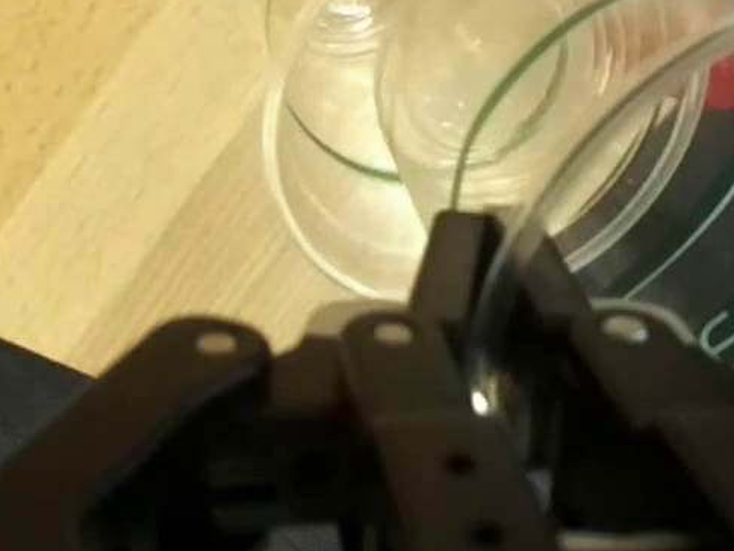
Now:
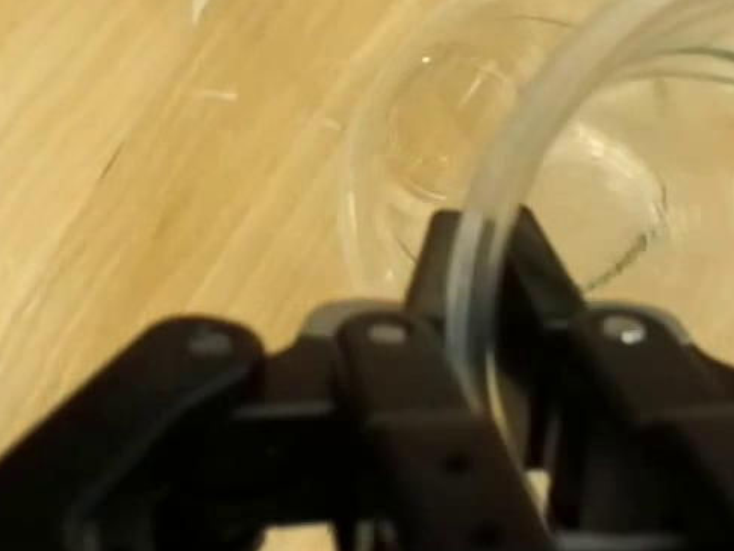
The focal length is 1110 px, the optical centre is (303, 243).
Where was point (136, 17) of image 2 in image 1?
out of view
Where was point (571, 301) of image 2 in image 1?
on the gripper
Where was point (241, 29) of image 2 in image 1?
out of view
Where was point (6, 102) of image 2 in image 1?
out of view
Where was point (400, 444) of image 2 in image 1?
on the gripper
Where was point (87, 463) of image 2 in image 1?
on the gripper
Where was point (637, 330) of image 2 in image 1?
on the gripper
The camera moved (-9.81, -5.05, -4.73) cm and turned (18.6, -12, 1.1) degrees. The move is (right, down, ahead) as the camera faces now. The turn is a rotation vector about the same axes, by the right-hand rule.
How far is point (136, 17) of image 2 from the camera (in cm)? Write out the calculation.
Same point in image 1: out of view, so can't triangulate
Depth by eye: about 32.8 cm
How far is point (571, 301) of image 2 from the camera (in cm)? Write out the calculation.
Same point in image 1: it moves with the camera, so can't triangulate
Depth by eye: about 14.0 cm
